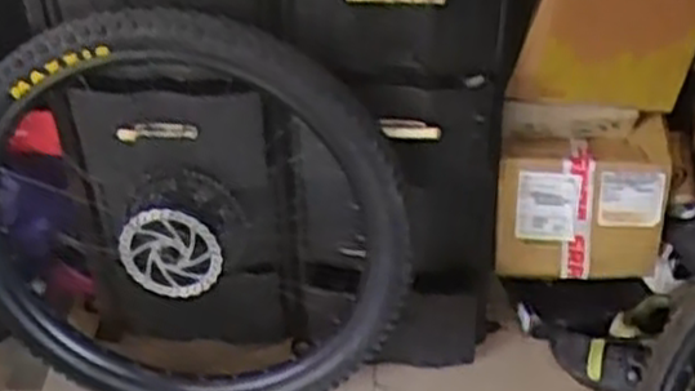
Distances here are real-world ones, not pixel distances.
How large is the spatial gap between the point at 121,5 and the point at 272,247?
1.491 feet

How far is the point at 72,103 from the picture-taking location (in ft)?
4.64

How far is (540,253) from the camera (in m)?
1.64

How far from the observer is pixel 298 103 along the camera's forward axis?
135.1cm

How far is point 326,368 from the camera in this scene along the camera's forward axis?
1.56 m

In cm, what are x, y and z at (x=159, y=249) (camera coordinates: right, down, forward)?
(-28.1, 8.1, 144.9)

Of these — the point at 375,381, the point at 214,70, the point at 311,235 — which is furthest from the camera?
the point at 375,381

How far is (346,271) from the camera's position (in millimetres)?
1583

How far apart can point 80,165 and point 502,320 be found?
2.600 ft

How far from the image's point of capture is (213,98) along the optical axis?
4.559ft

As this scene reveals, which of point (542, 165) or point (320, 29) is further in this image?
point (542, 165)

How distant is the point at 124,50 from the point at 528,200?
67.2cm

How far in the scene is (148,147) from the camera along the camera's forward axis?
1450 millimetres

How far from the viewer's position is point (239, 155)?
1452 mm

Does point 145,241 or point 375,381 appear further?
point 375,381

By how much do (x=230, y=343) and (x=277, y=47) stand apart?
2.107 ft

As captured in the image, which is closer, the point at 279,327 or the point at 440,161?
the point at 440,161

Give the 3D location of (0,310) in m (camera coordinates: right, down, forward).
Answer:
(-0.569, 0.188, 1.602)

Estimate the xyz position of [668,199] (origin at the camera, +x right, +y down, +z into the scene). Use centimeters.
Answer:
(51.2, 0.6, 152.0)

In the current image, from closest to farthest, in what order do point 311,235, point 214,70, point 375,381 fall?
point 214,70 < point 311,235 < point 375,381

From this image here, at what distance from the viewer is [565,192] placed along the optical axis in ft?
5.03

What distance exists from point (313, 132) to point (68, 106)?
1.206 feet

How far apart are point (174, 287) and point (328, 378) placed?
292mm
